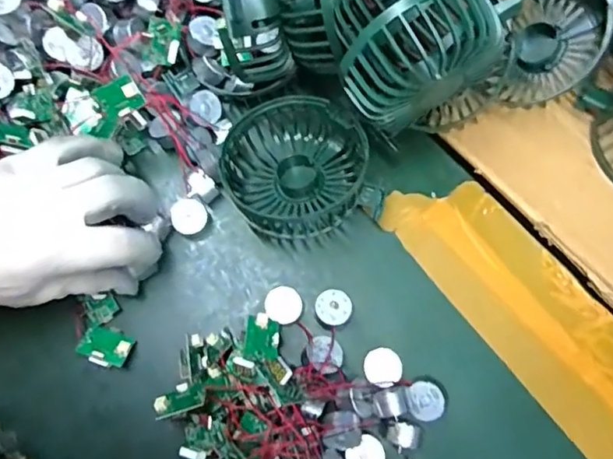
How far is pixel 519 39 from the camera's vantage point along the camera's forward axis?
347mm

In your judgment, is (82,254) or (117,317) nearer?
(82,254)

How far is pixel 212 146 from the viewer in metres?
0.36

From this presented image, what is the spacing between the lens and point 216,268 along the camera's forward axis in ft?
1.18

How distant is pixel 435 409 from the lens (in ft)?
1.05

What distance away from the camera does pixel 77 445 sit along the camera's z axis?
330mm

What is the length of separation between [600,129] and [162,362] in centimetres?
32.1

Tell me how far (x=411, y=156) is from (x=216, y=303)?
174 millimetres

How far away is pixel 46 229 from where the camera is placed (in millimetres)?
286

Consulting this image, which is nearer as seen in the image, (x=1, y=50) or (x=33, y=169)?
(x=33, y=169)

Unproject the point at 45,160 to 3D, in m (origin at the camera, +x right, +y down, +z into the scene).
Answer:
(-0.146, -0.039, 0.302)

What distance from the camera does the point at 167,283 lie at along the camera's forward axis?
13.87 inches

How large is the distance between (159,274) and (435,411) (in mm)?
194

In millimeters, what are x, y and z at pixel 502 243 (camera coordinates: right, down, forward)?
(132, 9, 361)

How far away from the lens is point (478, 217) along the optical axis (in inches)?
14.31

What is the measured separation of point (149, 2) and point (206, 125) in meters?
0.09

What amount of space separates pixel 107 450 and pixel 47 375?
0.199 feet

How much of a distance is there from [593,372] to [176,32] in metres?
0.35

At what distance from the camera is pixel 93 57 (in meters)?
0.34

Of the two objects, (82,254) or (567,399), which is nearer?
(82,254)

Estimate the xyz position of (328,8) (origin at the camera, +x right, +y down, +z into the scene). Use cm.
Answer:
(1.2, -12.1, 29.1)
